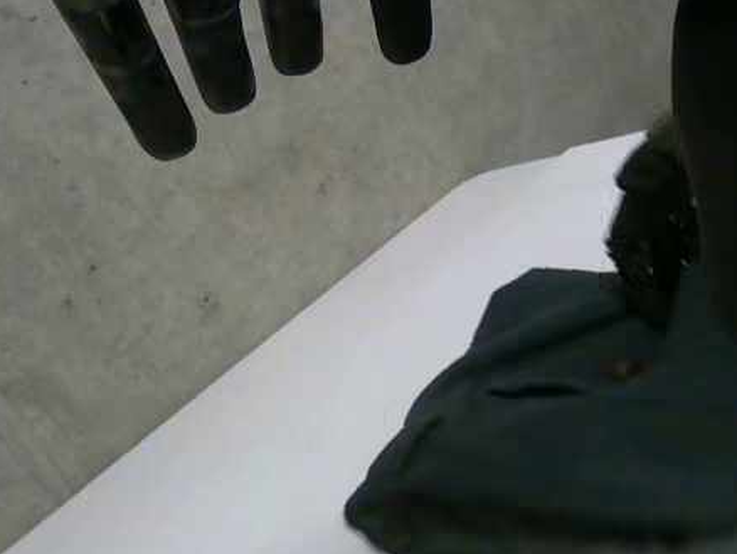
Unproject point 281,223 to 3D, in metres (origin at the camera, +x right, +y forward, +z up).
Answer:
(-0.100, 0.783, 0.063)

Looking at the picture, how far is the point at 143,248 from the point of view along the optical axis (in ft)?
2.253

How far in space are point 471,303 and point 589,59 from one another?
81.4cm

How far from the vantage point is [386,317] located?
24.71 inches

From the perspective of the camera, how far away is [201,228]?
724 mm

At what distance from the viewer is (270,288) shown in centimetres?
77.0

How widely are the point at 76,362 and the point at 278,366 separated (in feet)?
0.620

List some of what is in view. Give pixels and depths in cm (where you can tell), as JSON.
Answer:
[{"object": "bare table", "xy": [261, 465], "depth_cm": 49.2}, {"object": "cloth", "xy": [631, 500]}]

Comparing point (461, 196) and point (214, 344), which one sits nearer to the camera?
point (214, 344)

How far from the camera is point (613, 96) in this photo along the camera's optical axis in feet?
4.001

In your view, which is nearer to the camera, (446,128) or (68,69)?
(68,69)

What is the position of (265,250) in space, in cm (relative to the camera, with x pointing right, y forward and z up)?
(-11.8, 76.9, 3.1)

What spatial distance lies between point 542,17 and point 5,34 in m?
0.817

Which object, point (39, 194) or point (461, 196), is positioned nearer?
point (39, 194)

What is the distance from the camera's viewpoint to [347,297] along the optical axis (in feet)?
2.462

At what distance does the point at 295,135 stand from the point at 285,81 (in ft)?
0.211

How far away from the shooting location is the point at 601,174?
68.2cm

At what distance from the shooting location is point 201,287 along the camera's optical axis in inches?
28.41
